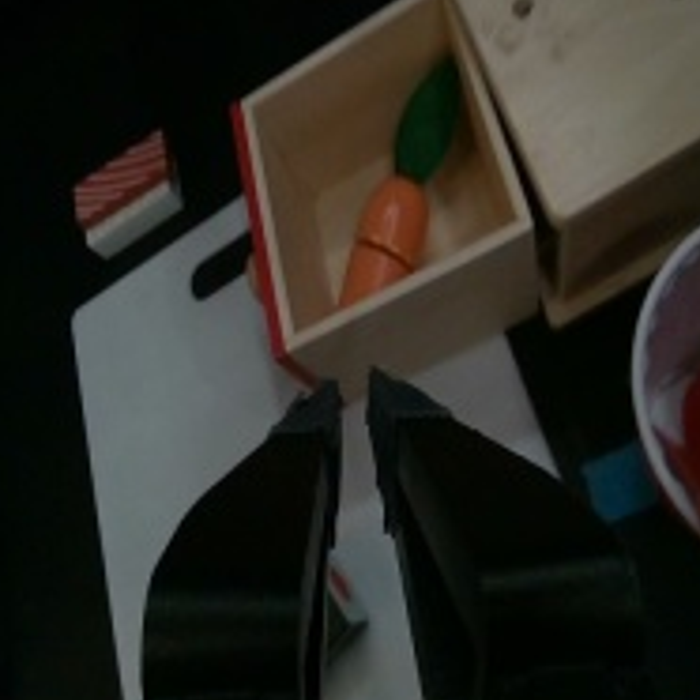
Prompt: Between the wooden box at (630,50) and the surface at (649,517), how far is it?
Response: Just about 17.1 cm.

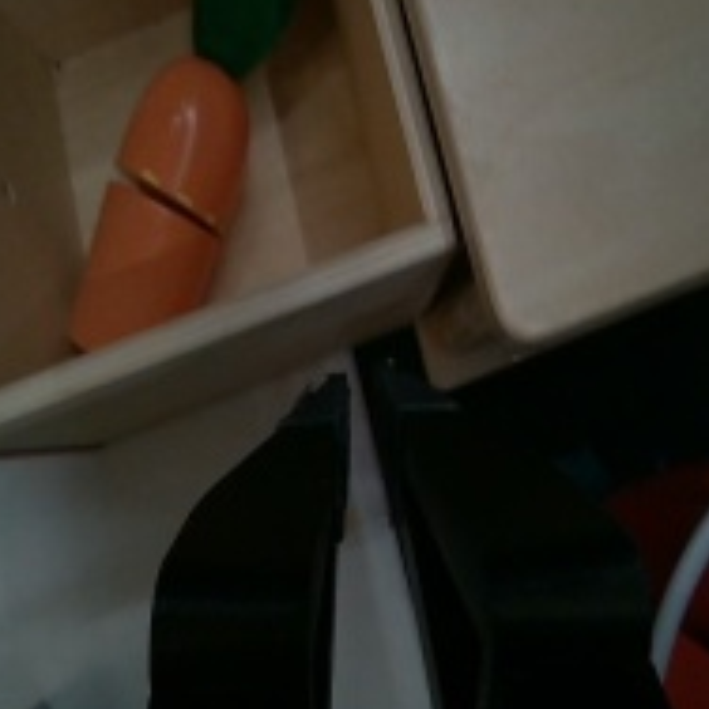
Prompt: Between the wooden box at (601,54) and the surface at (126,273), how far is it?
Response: Just about 12.7 cm.

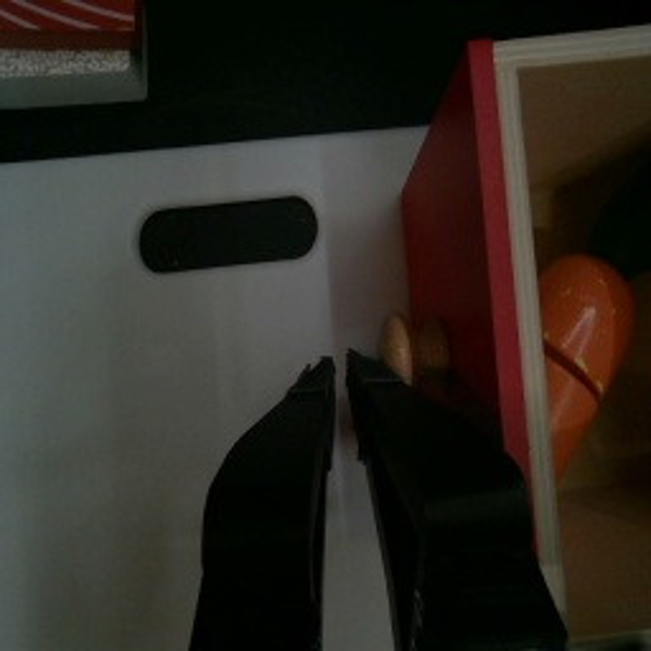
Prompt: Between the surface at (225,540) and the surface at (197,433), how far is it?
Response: Just about 11.3 cm.

